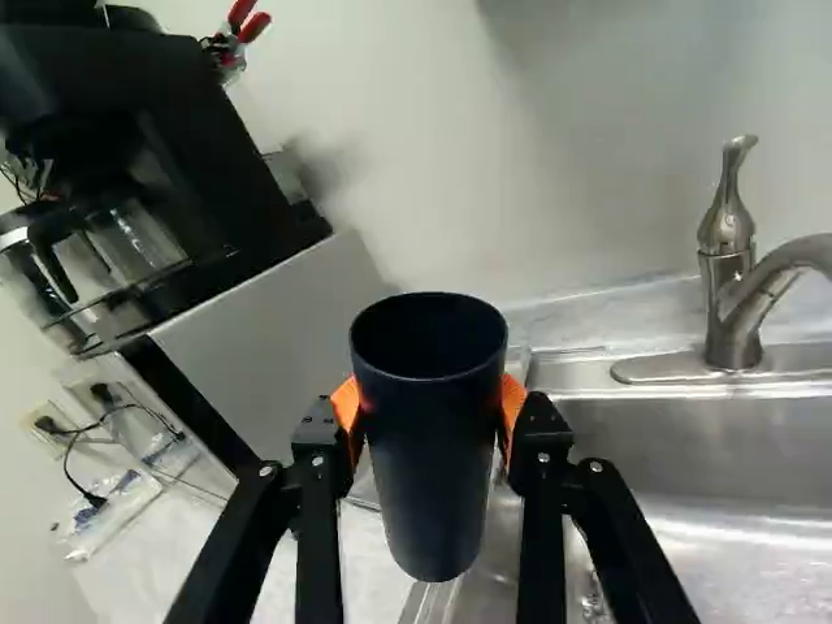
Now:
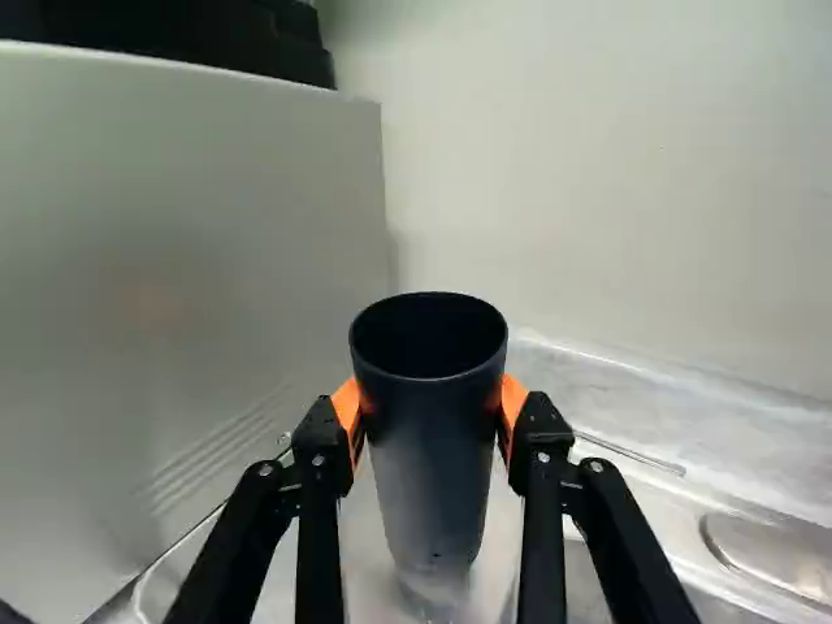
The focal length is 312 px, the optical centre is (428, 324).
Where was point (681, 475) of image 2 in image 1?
[601, 350]
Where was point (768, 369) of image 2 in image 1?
[621, 269]
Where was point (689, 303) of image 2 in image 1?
[560, 252]
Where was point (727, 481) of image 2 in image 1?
[633, 342]
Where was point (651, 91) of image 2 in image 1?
[481, 163]
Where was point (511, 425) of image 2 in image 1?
on the gripper
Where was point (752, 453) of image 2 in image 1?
[636, 319]
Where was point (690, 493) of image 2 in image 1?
[610, 356]
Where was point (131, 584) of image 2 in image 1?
hidden
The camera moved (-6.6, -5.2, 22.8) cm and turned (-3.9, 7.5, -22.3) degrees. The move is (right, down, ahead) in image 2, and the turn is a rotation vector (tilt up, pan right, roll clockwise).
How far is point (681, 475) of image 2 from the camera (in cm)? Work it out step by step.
In image 1: (601, 350)
Lens distortion: small
With the camera's turn undone = (601, 350) rotated by (3.9, -7.5, 22.3) degrees = (534, 380)
Disparity in x = 534 - 681 = -147 px
Pixels from centre = 534 - 428 = 106 px
Depth = (focal length × move right - pixels from centre × move ahead) / disparity = (312 × (-6.6) - 106 × 22.8) / (-147) = (-2059.2 - 2416.8) / (-147) = -4476 / (-147) = 30.4 cm
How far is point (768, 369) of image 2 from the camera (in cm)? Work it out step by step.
In image 1: (621, 269)
Lens distortion: too large to triangulate
Estimated depth ≈ 27.9 cm
